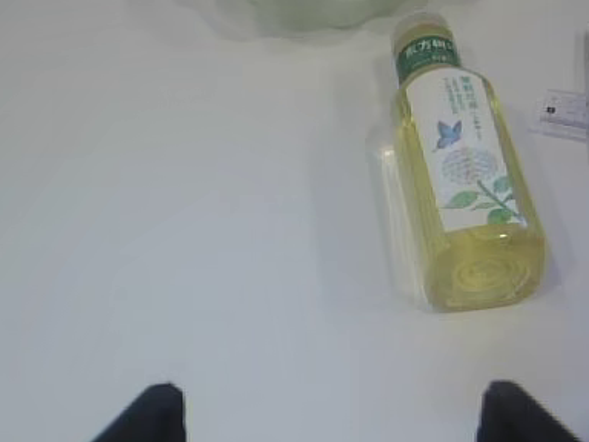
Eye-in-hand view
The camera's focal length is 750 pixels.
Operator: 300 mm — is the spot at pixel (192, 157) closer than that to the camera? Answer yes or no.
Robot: no
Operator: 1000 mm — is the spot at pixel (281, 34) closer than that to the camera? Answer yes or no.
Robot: yes
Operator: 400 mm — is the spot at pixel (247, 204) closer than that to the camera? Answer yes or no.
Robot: no
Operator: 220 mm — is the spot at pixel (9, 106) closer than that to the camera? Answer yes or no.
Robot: no
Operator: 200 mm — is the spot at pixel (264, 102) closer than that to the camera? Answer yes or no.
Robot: no
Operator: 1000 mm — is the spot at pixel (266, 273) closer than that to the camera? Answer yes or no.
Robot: yes
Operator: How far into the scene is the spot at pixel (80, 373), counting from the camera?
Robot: 408 mm
